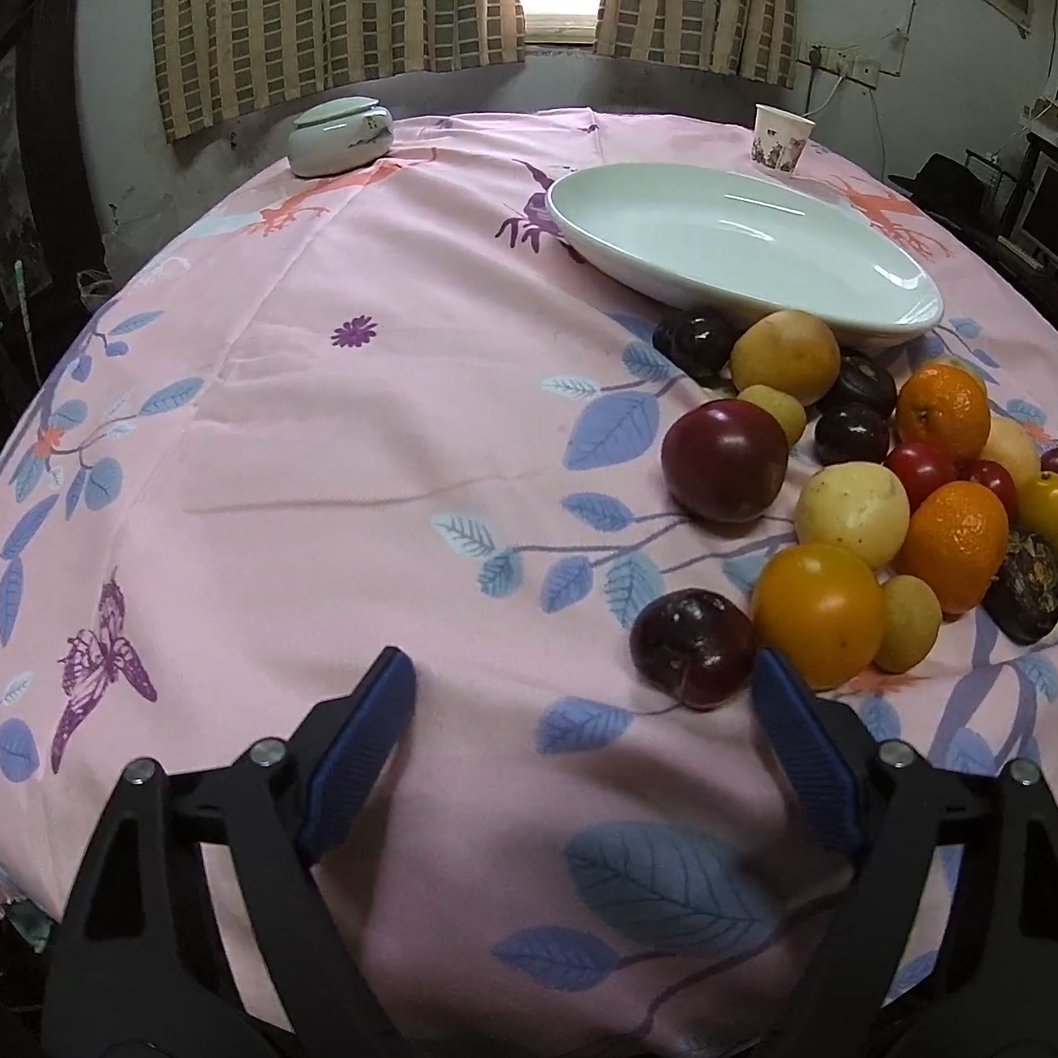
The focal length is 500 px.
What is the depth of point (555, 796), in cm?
10.1
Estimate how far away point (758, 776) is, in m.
0.099
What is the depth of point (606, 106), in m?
0.908
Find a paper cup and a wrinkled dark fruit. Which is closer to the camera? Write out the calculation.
Paper cup: pixel (782, 133), depth ≈ 40.7 cm
Wrinkled dark fruit: pixel (692, 640), depth ≈ 11.6 cm
Depths: 11.6 < 40.7
Closer: wrinkled dark fruit
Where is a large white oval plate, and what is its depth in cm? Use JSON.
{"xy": [750, 247], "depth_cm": 29.1}
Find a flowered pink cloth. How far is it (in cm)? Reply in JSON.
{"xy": [366, 417], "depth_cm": 18.5}
